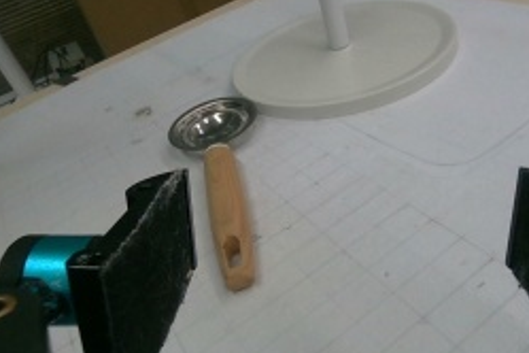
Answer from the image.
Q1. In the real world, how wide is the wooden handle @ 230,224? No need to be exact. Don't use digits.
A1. two centimetres

